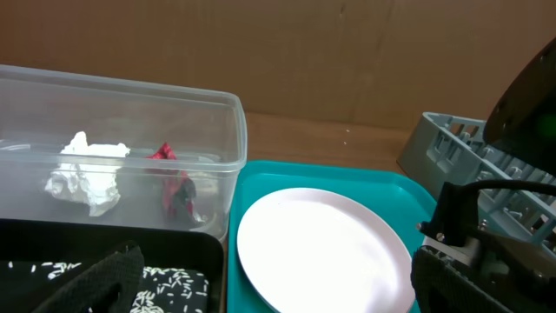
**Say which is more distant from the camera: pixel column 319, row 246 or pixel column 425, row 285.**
Pixel column 319, row 246 sits farther back.

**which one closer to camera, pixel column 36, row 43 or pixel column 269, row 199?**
Should be pixel column 269, row 199.

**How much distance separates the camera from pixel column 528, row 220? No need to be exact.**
Its depth is about 12 inches.

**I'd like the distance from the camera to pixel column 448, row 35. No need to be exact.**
It's 23 inches away.

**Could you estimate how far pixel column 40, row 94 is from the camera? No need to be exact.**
I'd say 14 inches.

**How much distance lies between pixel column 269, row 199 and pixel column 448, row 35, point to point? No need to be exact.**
Around 21 inches.

